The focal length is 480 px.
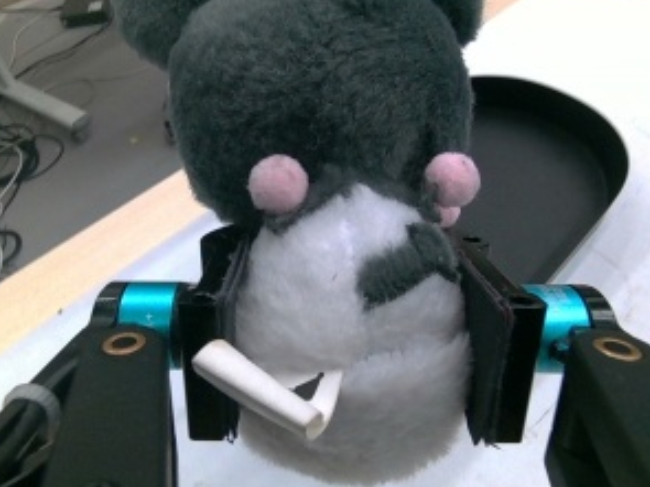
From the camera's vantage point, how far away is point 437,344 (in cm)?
8.2

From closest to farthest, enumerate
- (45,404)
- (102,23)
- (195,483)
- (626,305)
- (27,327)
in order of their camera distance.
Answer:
(45,404), (195,483), (626,305), (27,327), (102,23)

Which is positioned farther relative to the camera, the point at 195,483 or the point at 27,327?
the point at 27,327

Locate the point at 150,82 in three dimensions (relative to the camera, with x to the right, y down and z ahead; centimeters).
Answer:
(-58.9, -54.4, 157.4)

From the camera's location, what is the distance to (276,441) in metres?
0.083

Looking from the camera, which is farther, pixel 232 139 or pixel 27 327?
pixel 27 327

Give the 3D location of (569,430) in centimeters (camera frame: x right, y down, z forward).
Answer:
(3.6, 2.8, 7.3)

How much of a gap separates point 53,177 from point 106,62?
571 millimetres

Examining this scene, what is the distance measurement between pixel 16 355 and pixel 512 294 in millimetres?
303

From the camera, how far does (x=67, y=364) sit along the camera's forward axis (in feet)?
0.233

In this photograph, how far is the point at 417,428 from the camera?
3.22 inches

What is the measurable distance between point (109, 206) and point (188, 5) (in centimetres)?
130.0

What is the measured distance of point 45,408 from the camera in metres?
0.064

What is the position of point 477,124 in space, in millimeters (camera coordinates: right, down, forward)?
(120, -95, 387)

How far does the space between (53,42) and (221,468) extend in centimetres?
202.0

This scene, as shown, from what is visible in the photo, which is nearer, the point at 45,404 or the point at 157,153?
the point at 45,404

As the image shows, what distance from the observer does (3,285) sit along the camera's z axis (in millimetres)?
337

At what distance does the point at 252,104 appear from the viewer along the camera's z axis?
0.234 ft

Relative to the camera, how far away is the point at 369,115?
75 millimetres

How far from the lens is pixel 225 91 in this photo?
7.1 centimetres

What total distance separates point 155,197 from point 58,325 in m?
0.131

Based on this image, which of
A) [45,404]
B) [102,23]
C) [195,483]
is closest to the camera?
[45,404]

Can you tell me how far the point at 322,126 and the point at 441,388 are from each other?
4.7 cm
